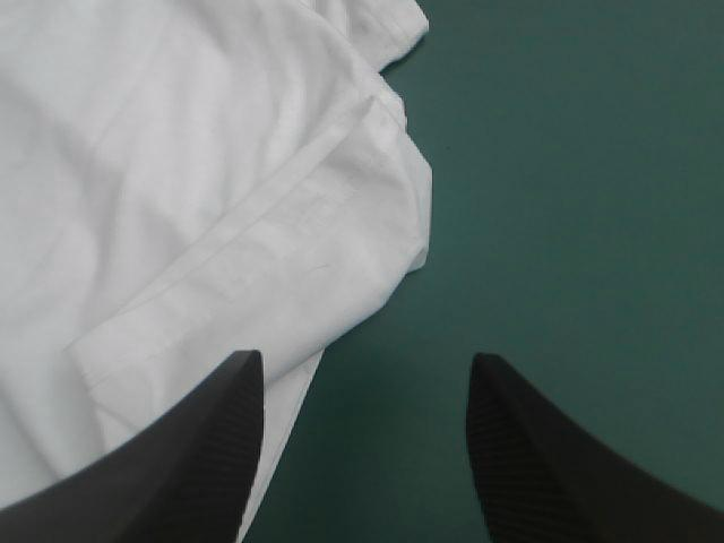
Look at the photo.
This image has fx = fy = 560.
[request] From the wrist camera view, is the bare teal-green cover at 565,171 on the gripper's left side?
(A) No (B) Yes
[reply] (A)
[request] Robot, how far forward along the gripper's pointing direction is the bare teal-green cover at 565,171 from your fingertips?
(A) 0.090 meters (B) 0.187 meters
[reply] (B)
